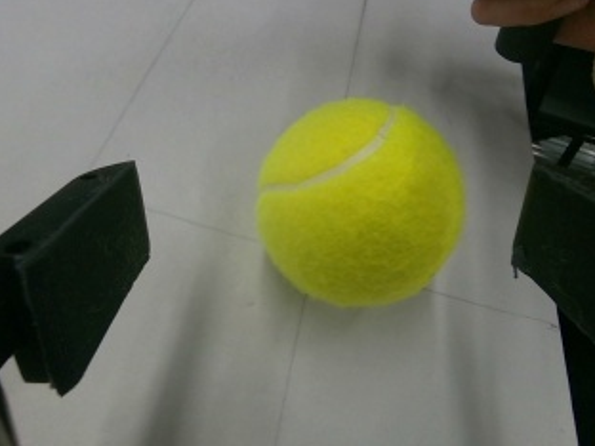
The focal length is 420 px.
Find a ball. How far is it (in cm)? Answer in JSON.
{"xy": [361, 199], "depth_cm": 10.9}
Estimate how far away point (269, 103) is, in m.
0.199
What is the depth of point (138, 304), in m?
0.139
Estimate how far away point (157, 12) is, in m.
0.215
